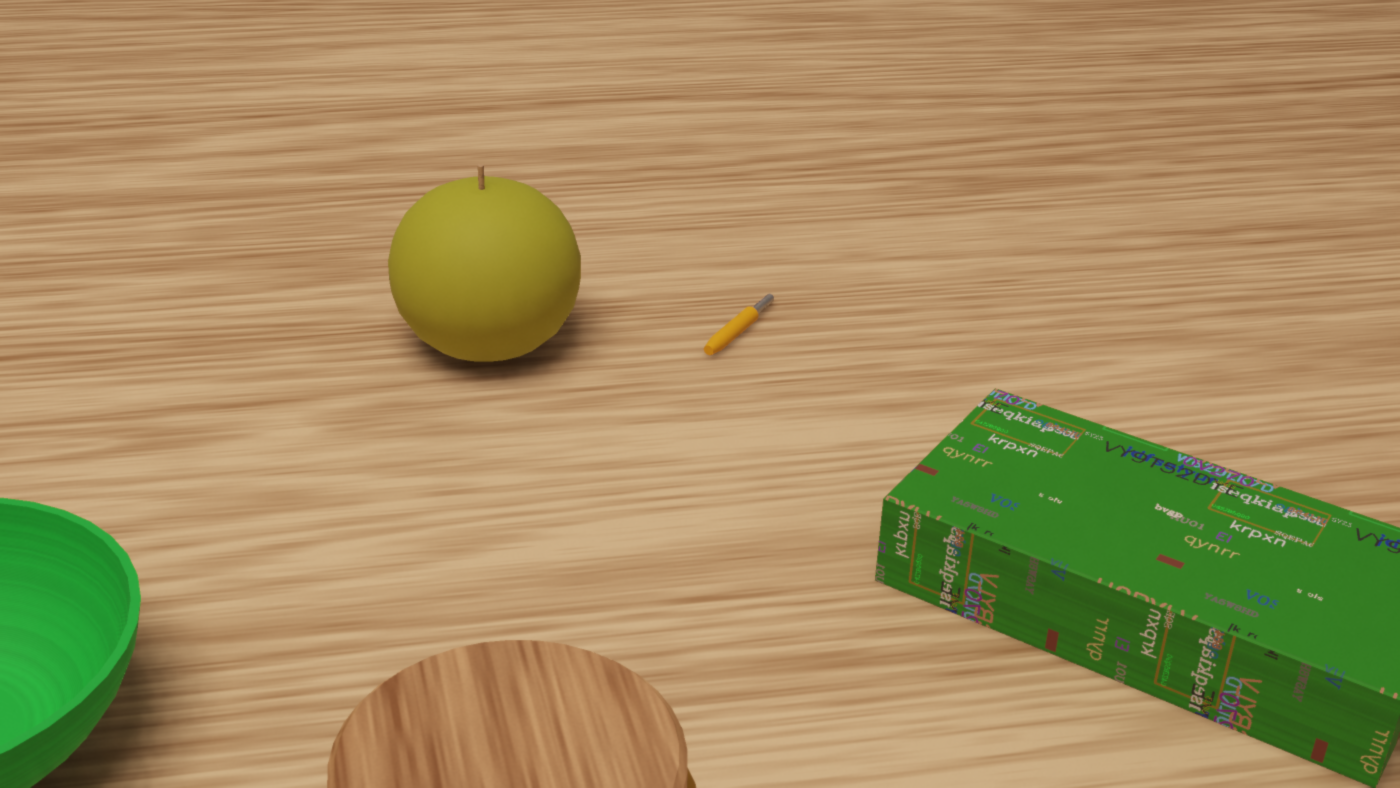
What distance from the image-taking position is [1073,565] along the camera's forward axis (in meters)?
0.554

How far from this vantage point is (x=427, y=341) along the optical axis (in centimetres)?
70.3

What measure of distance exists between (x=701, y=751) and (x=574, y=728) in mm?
143

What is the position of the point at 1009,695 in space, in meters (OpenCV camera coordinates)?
(0.100, 0.097, 0.556)

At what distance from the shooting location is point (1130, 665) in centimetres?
55.6

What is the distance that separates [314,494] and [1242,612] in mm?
330

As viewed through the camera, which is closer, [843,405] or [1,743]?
[1,743]

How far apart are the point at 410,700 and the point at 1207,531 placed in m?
0.293

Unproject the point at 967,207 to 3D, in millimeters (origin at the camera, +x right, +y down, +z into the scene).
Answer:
(133, -93, 859)

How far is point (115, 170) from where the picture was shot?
2.852 feet

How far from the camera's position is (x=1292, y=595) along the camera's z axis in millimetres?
544

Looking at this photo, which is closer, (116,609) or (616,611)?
(116,609)

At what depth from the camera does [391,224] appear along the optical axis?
0.827m

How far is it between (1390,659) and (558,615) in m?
0.264

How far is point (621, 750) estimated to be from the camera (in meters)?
0.389

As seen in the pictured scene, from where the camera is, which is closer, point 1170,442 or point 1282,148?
point 1170,442

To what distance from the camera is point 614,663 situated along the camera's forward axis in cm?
41.4
